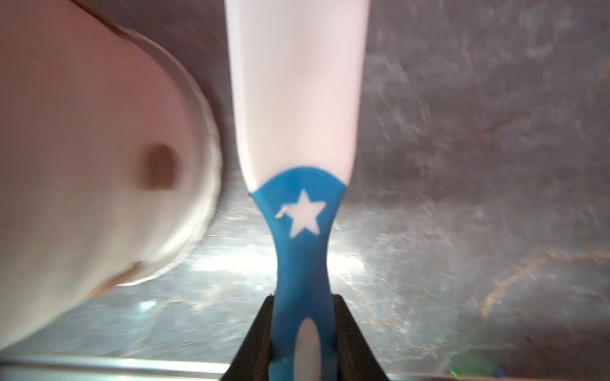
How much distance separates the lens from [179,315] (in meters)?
0.222

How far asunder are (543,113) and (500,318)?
0.174 m

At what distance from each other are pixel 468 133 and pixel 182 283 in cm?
30.4

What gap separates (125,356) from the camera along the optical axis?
0.230 meters

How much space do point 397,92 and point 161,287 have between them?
0.292m

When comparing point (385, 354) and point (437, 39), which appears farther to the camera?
point (385, 354)

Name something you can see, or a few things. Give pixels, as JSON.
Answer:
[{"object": "brush", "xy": [297, 98]}]

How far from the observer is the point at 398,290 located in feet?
0.664

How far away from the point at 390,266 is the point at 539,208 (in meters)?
0.137

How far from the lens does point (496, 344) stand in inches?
7.80

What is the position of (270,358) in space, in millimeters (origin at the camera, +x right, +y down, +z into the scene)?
(-10, 49, 66)

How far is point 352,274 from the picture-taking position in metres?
0.205

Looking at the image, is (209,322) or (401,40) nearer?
(401,40)

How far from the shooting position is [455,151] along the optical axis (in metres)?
0.190

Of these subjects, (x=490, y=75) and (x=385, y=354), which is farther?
(x=385, y=354)

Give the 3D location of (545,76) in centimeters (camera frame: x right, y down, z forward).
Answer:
(20.7, -8.8, 18.0)

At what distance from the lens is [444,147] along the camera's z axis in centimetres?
19.1

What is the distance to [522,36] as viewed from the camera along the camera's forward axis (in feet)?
0.589
